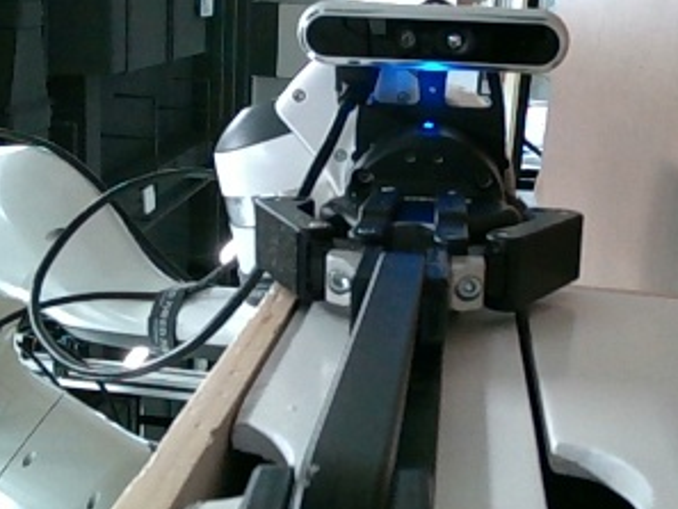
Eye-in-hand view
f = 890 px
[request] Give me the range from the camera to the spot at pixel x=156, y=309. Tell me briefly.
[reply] Roughly 0.61m from the viewpoint.
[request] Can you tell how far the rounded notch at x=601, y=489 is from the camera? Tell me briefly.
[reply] The camera is 0.22m from the rounded notch at x=601, y=489.
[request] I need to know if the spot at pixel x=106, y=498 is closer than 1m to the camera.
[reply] Yes
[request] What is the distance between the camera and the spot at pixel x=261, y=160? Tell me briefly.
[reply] 0.52m from the camera.
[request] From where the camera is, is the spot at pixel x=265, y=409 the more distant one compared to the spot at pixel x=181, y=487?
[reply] Yes
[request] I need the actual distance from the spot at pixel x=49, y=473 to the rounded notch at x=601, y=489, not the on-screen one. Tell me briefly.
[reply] Approximately 0.66m.
